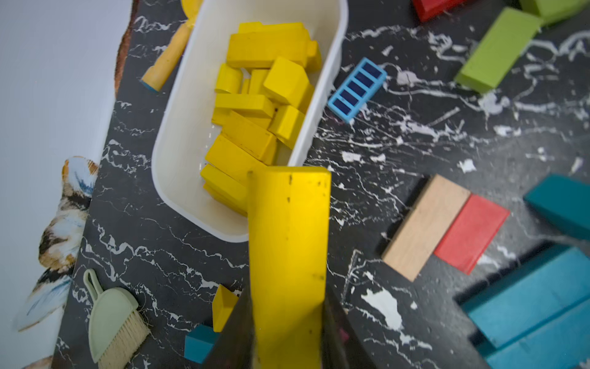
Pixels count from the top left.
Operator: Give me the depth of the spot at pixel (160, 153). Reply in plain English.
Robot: The distance from the camera to the spot at pixel (160, 153) is 230 mm.
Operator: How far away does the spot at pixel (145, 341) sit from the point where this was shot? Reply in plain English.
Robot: The range from the camera to the spot at pixel (145, 341) is 301 mm.
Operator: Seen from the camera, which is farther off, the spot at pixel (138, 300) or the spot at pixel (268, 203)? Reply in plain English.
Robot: Of the pair the spot at pixel (138, 300) and the spot at pixel (268, 203), the one farther out is the spot at pixel (138, 300).
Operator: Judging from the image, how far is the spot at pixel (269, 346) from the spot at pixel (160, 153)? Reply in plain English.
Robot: The direct distance between the spot at pixel (269, 346) and the spot at pixel (160, 153) works out to 222 mm.
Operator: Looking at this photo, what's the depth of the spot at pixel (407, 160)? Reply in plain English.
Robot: Judging by eye, the spot at pixel (407, 160) is 206 mm from the camera.
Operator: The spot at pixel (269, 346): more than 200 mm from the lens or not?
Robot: nope
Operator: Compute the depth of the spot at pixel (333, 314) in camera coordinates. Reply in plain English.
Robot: The estimated depth of the spot at pixel (333, 314) from the camera is 75 mm.
